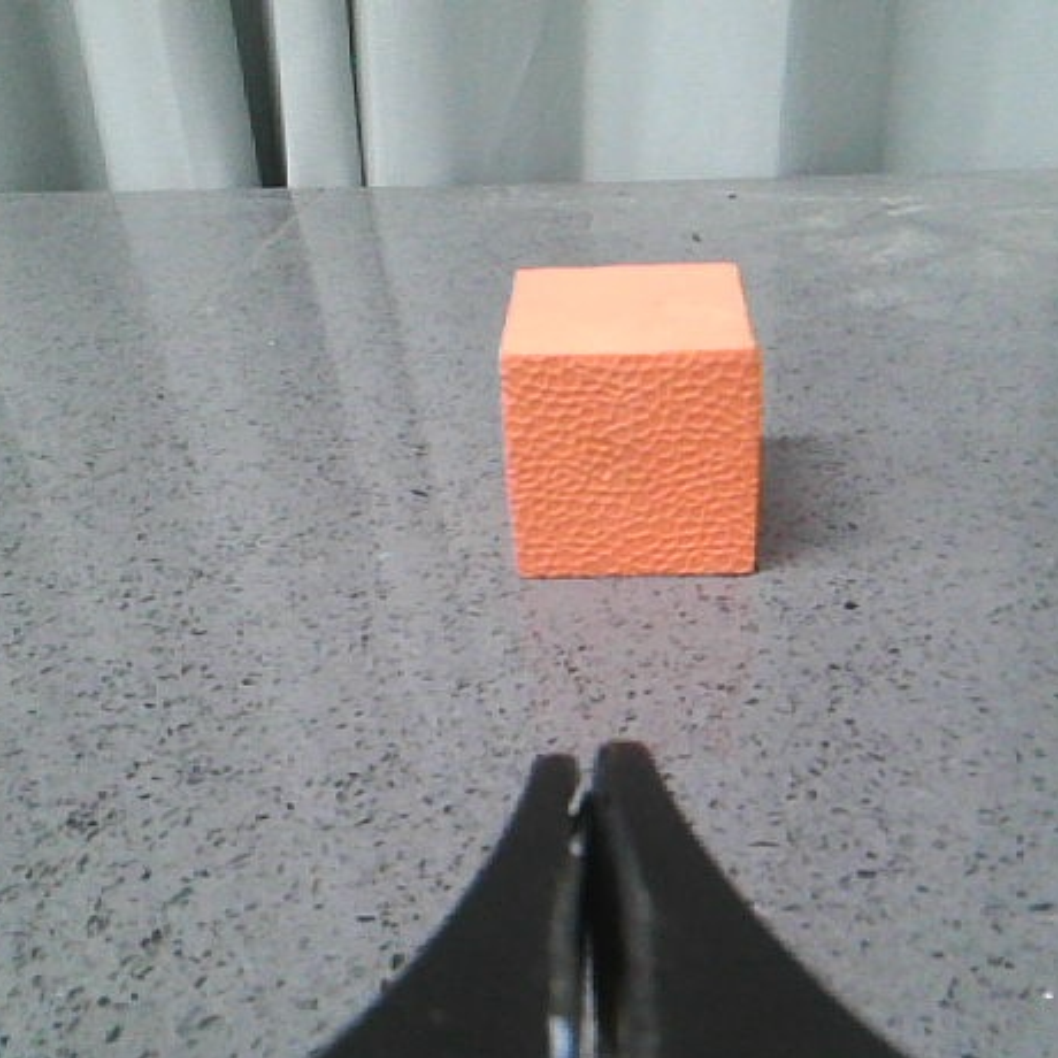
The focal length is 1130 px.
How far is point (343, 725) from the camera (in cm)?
23.5
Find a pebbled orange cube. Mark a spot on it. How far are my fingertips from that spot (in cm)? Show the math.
Where the fingertips would meet: pixel (614, 836), depth ≈ 11.7 cm
Pebbled orange cube: pixel (631, 449), depth ≈ 26.2 cm
Ahead = object depth - fingertip depth = 26.2 - 11.7 = 14.5 cm
Right of the fingertips ≈ 0.8 cm
Down from the fingertips ≈ -4.9 cm
Total distance = √(ahead² + right² + down²) = √(14.5² + 0.8² + (-4.9)²) = 15.3 cm
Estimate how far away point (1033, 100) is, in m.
0.596
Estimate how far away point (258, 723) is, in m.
0.237
